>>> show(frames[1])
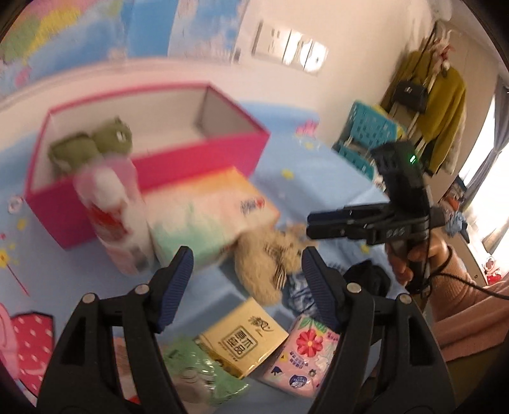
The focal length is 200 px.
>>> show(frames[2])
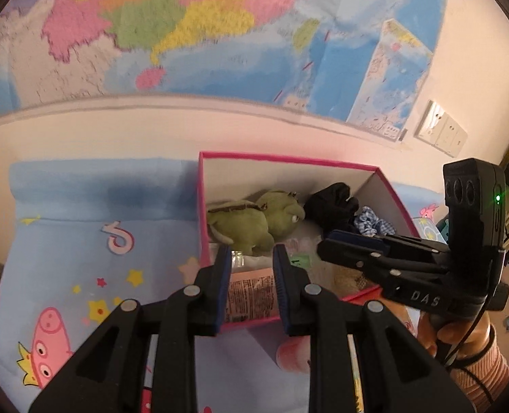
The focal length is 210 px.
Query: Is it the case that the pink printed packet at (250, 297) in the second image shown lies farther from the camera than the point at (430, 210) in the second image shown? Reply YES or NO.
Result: NO
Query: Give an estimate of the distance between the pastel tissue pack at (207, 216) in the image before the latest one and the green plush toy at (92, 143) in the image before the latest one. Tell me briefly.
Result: About 187 mm apart.
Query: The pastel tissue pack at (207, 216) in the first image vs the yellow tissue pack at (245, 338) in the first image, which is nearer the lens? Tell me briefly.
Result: Closer: the yellow tissue pack
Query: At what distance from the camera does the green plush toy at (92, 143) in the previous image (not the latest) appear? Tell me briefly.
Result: Roughly 188 mm.
